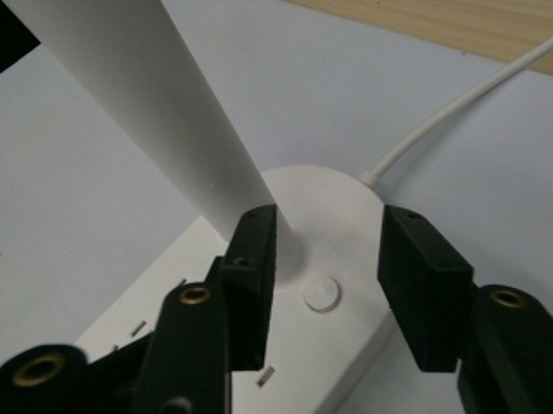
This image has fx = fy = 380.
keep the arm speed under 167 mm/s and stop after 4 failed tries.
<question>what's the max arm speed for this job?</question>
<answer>167 mm/s</answer>
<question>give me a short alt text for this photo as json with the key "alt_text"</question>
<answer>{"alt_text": "a black gripper over a white slotted device with a round button and a cord, next to a thick white cylinder"}</answer>
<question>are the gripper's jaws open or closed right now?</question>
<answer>open</answer>
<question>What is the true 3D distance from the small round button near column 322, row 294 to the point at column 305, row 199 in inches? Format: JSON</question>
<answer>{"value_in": 1.8}</answer>
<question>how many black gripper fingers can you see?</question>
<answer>there are two black gripper fingers.</answer>
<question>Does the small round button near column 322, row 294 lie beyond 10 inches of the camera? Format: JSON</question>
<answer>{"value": false}</answer>
